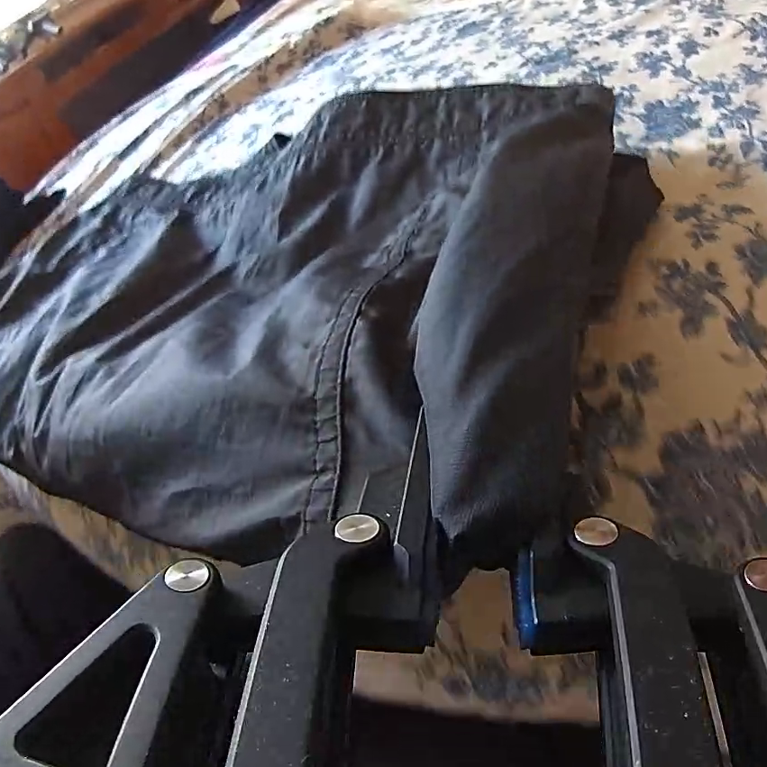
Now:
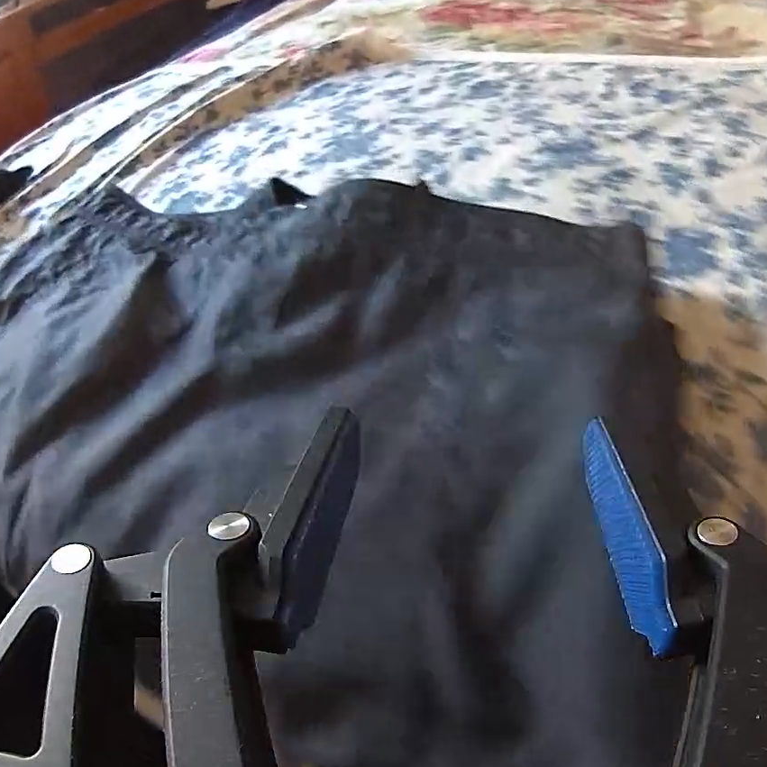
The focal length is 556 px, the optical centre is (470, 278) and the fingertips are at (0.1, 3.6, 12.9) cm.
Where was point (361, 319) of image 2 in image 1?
[350, 207]
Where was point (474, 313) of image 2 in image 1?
[445, 175]
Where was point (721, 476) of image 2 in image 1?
[709, 293]
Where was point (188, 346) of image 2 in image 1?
[212, 269]
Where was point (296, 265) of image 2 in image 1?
[290, 180]
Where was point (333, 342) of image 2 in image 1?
[327, 231]
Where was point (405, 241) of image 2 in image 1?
[380, 136]
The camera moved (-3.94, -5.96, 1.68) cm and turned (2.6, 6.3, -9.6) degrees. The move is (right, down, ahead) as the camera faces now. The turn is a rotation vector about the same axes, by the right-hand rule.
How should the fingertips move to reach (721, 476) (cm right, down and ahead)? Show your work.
Match in image 1: (709, 293)
Lens distortion: too large to triangulate
Estimated depth ≈ 23.1 cm
Right of the camera ≈ 11.8 cm
Down from the camera ≈ 9.3 cm
From the fingertips = (right, down, depth) − fingertips = (11.8, 9.3, 23.1) − (0.1, 3.6, 12.9) = (11.7, 5.7, 10.2) cm
If I closed now, would that point be between the fingertips? no
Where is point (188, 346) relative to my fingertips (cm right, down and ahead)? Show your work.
Match in image 1: (212, 269)
Lens distortion: too large to triangulate
Estimated depth ≈ 28.9 cm
Right of the camera ≈ -16.2 cm
Down from the camera ≈ 3.9 cm
From the fingertips = (right, down, depth) − fingertips = (-16.2, 3.9, 28.9) − (0.1, 3.6, 12.9) = (-16.3, 0.3, 16.0) cm
If I closed now, would that point be between the fingertips? no
